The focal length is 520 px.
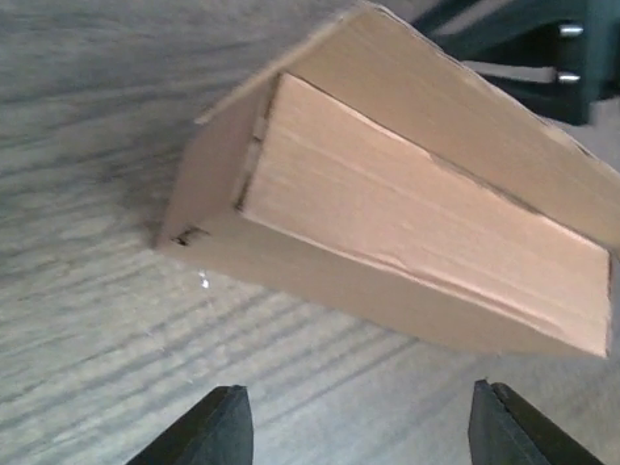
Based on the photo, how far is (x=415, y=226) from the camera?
0.18 m

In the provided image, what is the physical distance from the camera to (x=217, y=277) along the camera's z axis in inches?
9.24

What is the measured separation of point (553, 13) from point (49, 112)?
0.20 m

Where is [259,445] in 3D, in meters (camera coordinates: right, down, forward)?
(-0.022, 0.095, 0.231)

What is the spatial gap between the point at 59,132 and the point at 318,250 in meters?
0.12

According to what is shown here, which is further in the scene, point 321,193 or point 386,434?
point 386,434

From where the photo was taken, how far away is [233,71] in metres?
0.26

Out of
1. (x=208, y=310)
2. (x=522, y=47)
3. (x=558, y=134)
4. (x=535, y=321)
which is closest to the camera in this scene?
(x=558, y=134)

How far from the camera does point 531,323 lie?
19.9cm

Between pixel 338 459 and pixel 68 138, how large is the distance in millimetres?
187

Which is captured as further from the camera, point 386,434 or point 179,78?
point 386,434

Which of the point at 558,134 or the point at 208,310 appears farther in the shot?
the point at 208,310

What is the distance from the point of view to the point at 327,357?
254 millimetres

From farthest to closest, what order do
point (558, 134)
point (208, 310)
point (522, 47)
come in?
1. point (522, 47)
2. point (208, 310)
3. point (558, 134)

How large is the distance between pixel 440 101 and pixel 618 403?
33.1cm

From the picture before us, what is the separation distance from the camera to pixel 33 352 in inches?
7.77

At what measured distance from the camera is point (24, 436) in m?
0.19

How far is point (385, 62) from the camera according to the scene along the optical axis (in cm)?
13.7

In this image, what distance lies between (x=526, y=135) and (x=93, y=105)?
0.17 m

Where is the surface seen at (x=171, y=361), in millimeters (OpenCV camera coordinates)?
(-57, 54, 219)

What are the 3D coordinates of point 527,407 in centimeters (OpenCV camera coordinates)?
(3.3, 2.7, 7.6)

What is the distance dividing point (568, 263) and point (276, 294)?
13.3cm

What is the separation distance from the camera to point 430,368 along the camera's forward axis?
11.15 inches
